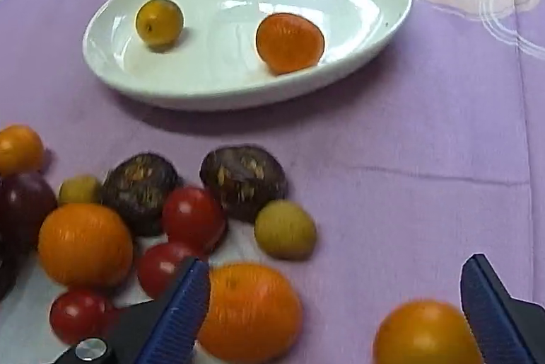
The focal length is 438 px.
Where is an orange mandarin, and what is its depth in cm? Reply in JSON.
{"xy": [290, 42], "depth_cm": 25.9}
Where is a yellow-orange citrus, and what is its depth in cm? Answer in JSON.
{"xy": [159, 23], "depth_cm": 29.3}
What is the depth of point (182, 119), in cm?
26.2
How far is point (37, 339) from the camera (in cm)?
15.8
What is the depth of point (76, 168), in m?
0.23
